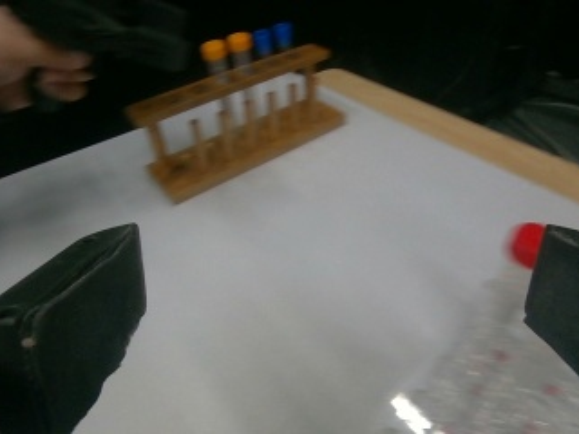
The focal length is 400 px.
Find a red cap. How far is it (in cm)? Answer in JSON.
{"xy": [529, 243], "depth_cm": 17.2}
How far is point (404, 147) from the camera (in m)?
0.46
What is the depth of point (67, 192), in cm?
42.2
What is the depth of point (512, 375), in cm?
25.4
